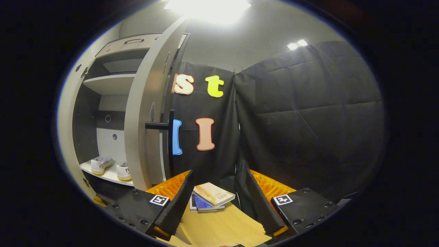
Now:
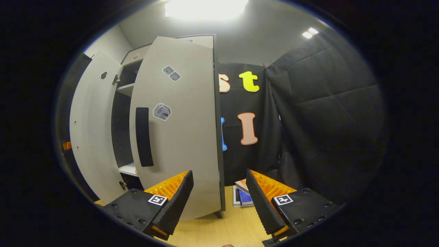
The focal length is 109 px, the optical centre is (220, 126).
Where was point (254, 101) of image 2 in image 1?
[216, 107]
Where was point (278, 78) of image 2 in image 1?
[245, 86]
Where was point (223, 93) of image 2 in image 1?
[185, 95]
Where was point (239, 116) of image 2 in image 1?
[197, 120]
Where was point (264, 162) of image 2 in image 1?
[220, 168]
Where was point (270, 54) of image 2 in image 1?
[244, 61]
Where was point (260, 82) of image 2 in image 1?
[225, 88]
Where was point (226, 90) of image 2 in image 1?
[189, 93]
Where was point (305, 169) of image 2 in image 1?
hidden
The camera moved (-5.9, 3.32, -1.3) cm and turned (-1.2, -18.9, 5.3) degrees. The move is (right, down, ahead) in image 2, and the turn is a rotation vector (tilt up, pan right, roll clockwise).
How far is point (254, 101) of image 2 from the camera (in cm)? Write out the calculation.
Match in image 1: (216, 107)
Lens distortion: too large to triangulate
Depth ≈ 96.9 cm
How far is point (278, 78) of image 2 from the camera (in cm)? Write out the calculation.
Match in image 1: (245, 86)
Lens distortion: too large to triangulate
Depth ≈ 81.8 cm
